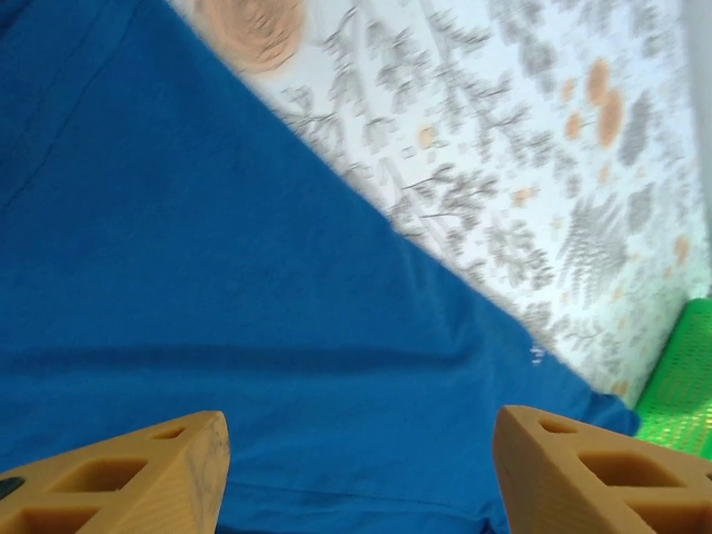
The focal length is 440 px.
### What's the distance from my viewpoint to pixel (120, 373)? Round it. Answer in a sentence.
I'd say 14 cm.

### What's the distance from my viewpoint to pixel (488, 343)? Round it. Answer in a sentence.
I'd say 26 cm.

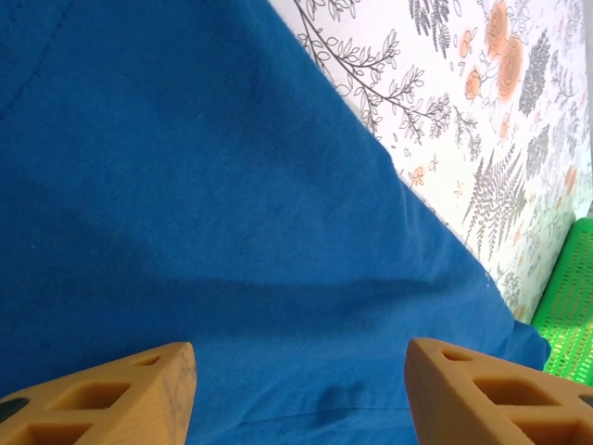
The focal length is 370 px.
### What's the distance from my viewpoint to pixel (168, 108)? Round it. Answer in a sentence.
I'd say 9 cm.

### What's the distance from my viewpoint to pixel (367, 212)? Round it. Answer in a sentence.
I'd say 16 cm.

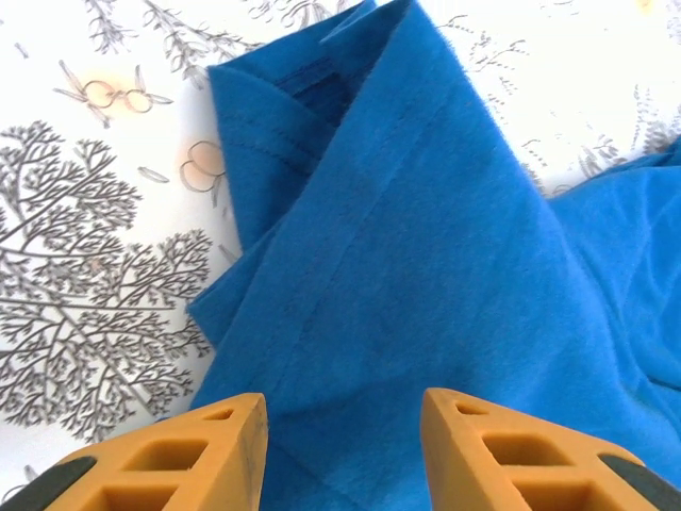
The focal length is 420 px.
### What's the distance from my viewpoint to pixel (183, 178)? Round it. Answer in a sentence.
I'd say 12 cm.

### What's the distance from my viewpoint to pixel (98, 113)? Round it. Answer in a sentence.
I'd say 10 cm.

